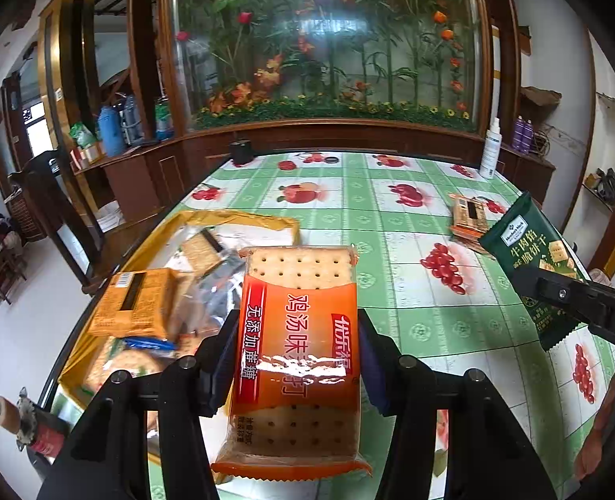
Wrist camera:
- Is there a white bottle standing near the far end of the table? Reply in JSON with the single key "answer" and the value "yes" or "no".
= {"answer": "yes"}
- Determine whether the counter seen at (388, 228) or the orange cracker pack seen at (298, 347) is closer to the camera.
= orange cracker pack
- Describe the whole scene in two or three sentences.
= Black grippers hold a packet of crackers over a table with a green and white checked cover printed with red fruit. An open box of packaged items sits on the left, and a dark green packet is held by another black gripper on the right. Behind the table is a dark wooden ledge below a large framed panel showing plants and flowers.
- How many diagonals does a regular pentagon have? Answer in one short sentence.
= A regular pentagon has five diagonals.
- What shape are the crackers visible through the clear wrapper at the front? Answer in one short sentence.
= The crackers are rectangular.
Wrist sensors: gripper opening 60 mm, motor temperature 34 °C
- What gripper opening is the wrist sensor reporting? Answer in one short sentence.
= The reported gripper opening is 60 mm.
